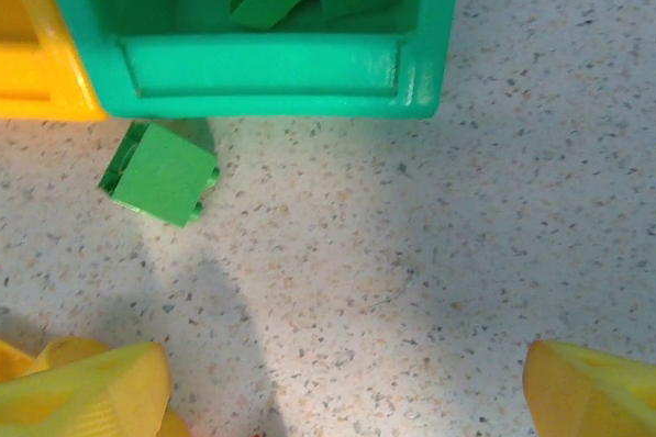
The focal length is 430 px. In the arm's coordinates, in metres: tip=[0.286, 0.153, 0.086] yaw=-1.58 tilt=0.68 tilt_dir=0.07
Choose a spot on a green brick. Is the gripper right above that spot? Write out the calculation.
Green brick: at (159, 174)
Going straight down, the gripper lands at: (356, 336)
Gap right in the picture ~ -0.070 m
Gap up in the picture ~ 0.059 m
Picture right, in the arm's axes = (cos(yaw), sin(yaw)) = (cos(-1.58), sin(-1.58)) = (-0.009, -1.000)
Picture up, in the arm's axes = (-sin(yaw), cos(yaw)) = (1.000, -0.009)
Move = gap right * picture right + gap up * picture up = -0.070 * (-0.009, -1.000) + 0.059 * (1.000, -0.009) = (0.060, 0.069) m
Target = tip + move = (0.286, 0.153) + (0.060, 0.069) = (0.346, 0.222) m
Distance to move = sqrt(0.060**2 + 0.069**2) = 0.091 m
Lined up (within 0.02 m)? 0.091 >= 0.02, so no
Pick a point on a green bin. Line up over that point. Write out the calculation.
Green bin: at (260, 80)
Going straight down, the gripper lands at: (356, 336)
Gap right in the picture ~ -0.030 m
Gap up in the picture ~ 0.088 m
Picture right, in the arm's axes = (cos(yaw), sin(yaw)) = (cos(-1.58), sin(-1.58)) = (-0.009, -1.000)
Picture up, in the arm's axes = (-sin(yaw), cos(yaw)) = (1.000, -0.009)
Move = gap right * picture right + gap up * picture up = -0.030 * (-0.009, -1.000) + 0.088 * (1.000, -0.009) = (0.088, 0.029) m
Target = tip + move = (0.286, 0.153) + (0.088, 0.029) = (0.374, 0.182) m
Distance to move = sqrt(0.088**2 + 0.029**2) = 0.093 m
Lined up to begin with (within 0.02 m)? 0.093 >= 0.02, so no
